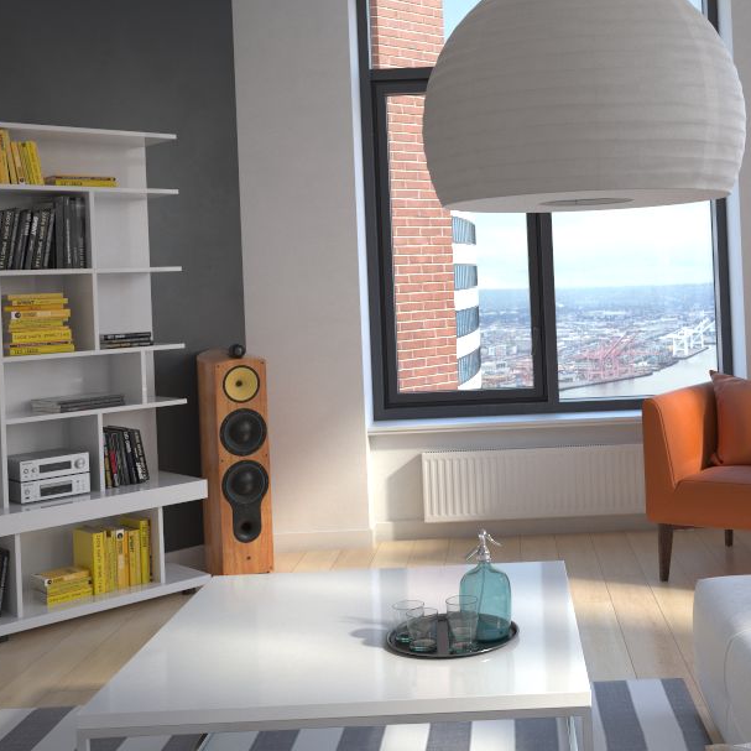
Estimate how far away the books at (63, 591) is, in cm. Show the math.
Edges: (34, 598), (93, 586)
Physical size ≈ 25.2 cm
Apparent size = √((93 - 34)² + (598 - 586)²) = 60 px
Focal length ≈ 1100 px
Distance = focal length × physical size / apparent size = 1100 × 25.2 / 60 = 462.0 cm
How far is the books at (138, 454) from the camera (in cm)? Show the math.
Edges: (132, 428), (144, 480)
Physical size ≈ 23.9 cm
Apparent size = √((144 - 132)² + (480 - 428)²) = 53 px
Distance = focal length × physical size / apparent size = 1100 × 23.9 / 53 = 496.0 cm
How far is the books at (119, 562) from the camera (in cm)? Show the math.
Edges: (111, 524), (121, 588)
Physical size ≈ 28.0 cm
Apparent size = √((121 - 111)² + (588 - 524)²) = 65 px
Distance = focal length × physical size / apparent size = 1100 × 28.0 / 65 = 473.8 cm
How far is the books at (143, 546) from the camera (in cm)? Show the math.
Edges: (128, 514), (151, 579)
Physical size ≈ 30.5 cm
Apparent size = √((151 - 128)² + (579 - 514)²) = 69 px
Distance = focal length × physical size / apparent size = 1100 × 30.5 / 69 = 486.2 cm
